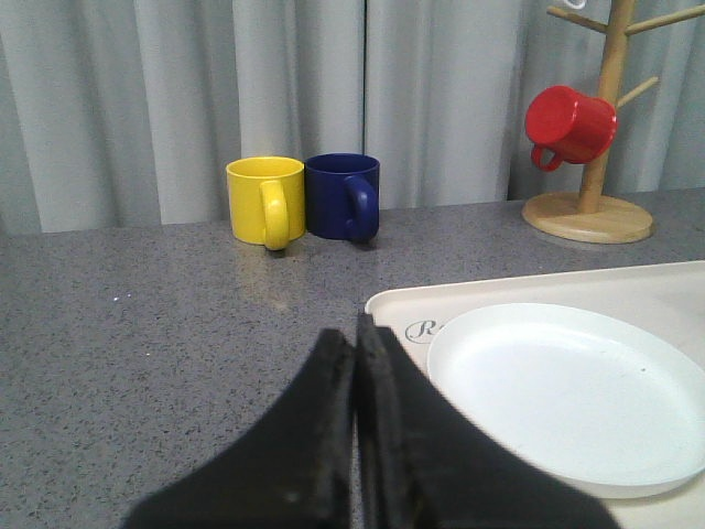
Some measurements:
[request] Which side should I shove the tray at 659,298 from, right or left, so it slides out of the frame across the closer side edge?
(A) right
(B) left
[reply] (B) left
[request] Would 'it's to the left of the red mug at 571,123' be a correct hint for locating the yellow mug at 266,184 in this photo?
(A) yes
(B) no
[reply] (A) yes
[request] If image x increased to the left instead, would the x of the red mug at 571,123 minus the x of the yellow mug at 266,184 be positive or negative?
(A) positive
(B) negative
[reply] (B) negative
